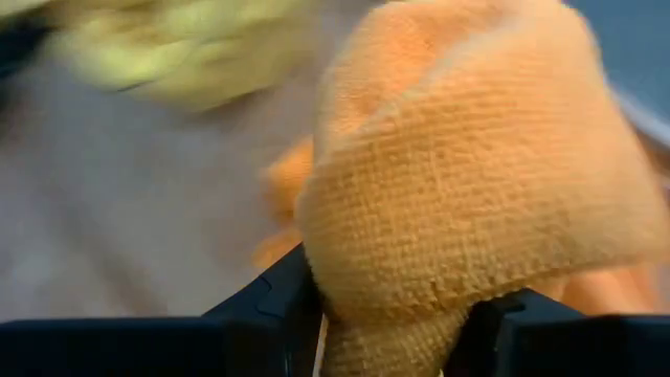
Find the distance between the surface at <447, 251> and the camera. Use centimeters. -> Approximately 6.4 centimeters
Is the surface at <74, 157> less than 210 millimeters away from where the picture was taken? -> No
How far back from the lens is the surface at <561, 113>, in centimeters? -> Approximately 7.0 centimeters
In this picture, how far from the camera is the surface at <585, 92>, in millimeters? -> Approximately 75 millimeters
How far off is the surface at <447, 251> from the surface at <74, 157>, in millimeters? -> Approximately 387 millimeters
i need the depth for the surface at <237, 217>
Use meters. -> Approximately 0.283 meters
